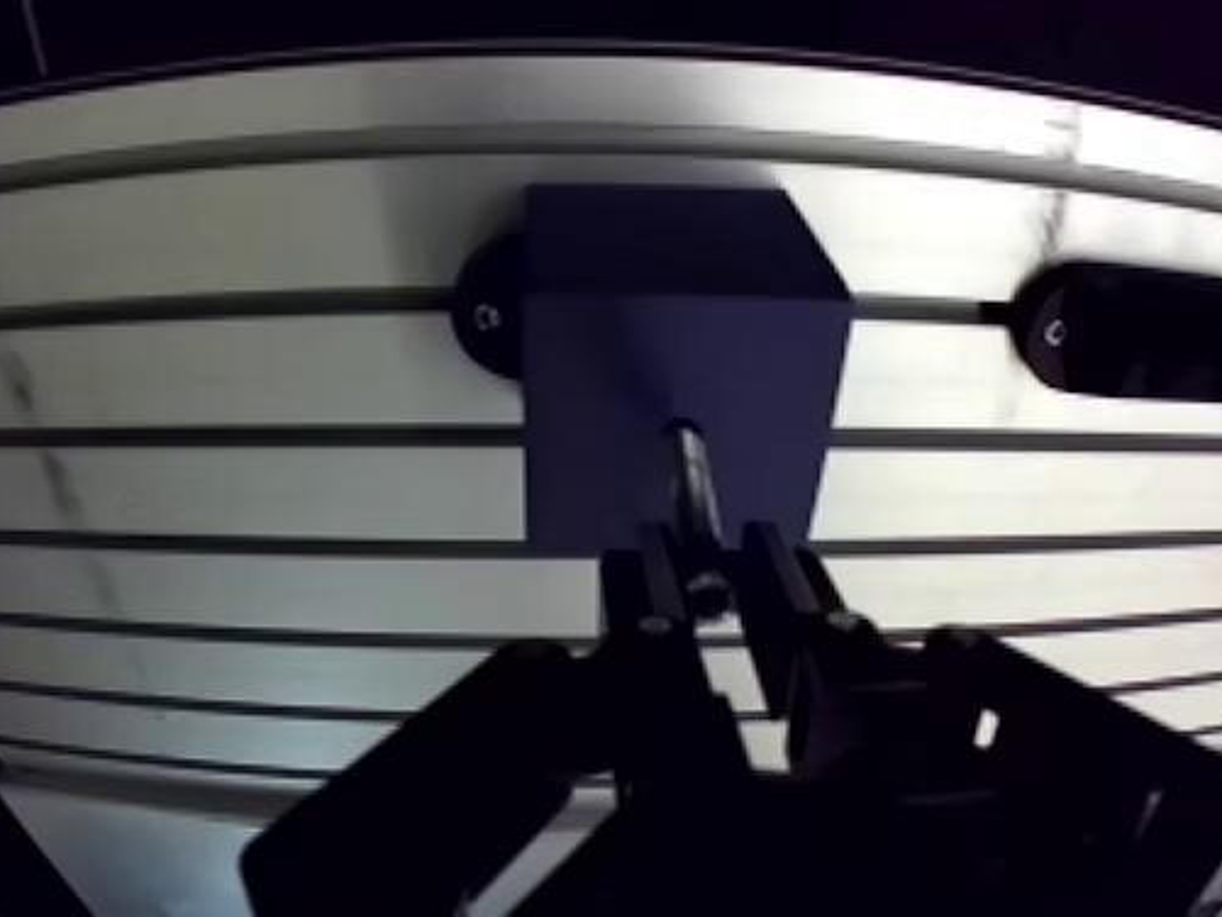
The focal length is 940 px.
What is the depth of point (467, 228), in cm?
26.2
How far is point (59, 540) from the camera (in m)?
0.34
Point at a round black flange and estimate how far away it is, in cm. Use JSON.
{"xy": [486, 315], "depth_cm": 26.6}
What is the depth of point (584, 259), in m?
0.21
